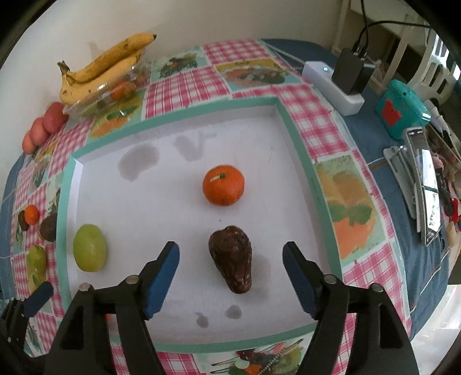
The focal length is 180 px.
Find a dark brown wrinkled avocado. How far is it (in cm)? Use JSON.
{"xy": [232, 258], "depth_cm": 12.3}
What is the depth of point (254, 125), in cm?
19.1
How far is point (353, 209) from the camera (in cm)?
15.7
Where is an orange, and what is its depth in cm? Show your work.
Location: (223, 184)
Endpoints: (201, 185), (244, 185)
Size in the image = 244 - 201 = 43 px
Physical size: about 3.6 cm
Depth = focal length * physical size / size in the image = 180 * 3.6 / 43 = 15.1 cm
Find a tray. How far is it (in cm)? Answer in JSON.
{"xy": [161, 202], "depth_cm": 16.9}
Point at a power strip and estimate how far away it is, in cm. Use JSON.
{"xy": [334, 86], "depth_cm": 19.0}
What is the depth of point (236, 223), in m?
0.158
